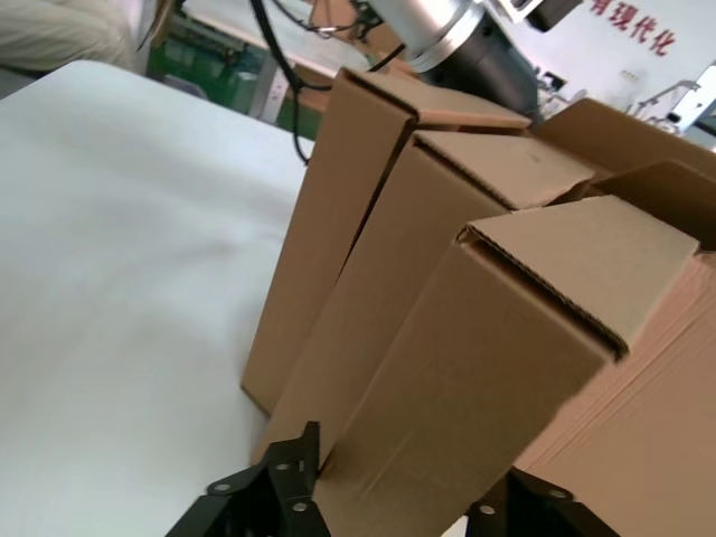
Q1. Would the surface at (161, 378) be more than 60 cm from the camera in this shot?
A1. no

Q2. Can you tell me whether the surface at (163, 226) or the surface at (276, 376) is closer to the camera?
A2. the surface at (276, 376)

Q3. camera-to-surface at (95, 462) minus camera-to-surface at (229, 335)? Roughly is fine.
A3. Just about -11 cm.

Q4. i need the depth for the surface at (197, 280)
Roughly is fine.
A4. Close to 38 cm.

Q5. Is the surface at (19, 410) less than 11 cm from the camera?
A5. no

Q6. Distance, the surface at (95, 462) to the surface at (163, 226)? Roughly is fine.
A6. Roughly 24 cm in a straight line.

